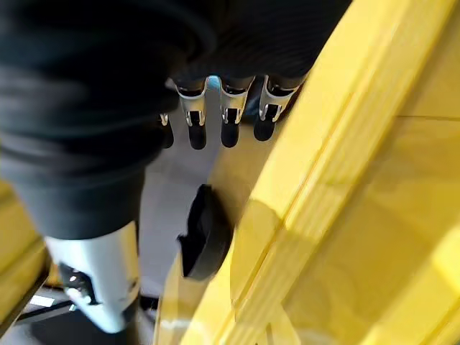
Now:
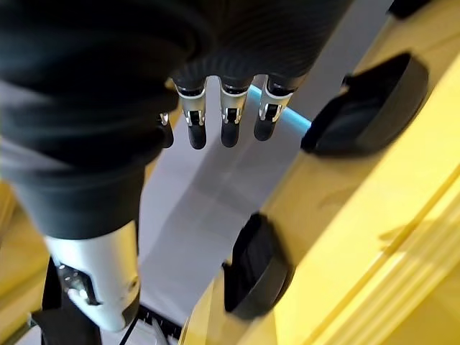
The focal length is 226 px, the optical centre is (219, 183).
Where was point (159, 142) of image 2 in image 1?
on the gripper
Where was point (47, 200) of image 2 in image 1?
on the gripper
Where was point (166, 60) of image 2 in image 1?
on the gripper
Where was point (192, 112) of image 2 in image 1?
on the gripper
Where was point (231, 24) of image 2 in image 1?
on the gripper
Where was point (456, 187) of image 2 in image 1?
[330, 144]
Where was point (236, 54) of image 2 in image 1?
on the gripper
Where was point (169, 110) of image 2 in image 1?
on the gripper
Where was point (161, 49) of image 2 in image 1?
on the gripper
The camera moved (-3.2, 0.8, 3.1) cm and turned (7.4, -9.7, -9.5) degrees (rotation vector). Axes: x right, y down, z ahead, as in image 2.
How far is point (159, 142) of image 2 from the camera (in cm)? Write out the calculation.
Match in image 1: it moves with the camera, so can't triangulate
Estimated depth ~ 6.7 cm
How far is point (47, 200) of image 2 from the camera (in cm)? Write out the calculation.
Match in image 1: it moves with the camera, so can't triangulate
Estimated depth ~ 6.0 cm
